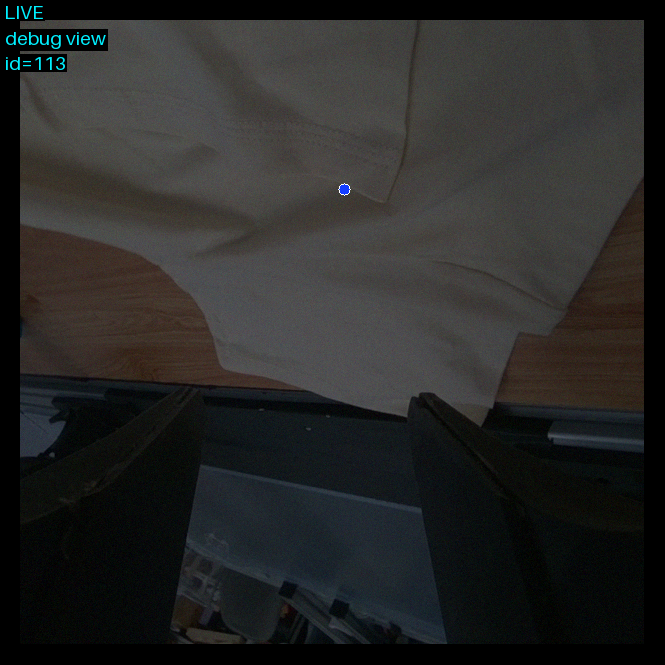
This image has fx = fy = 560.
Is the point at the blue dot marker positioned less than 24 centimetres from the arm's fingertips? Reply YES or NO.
YES
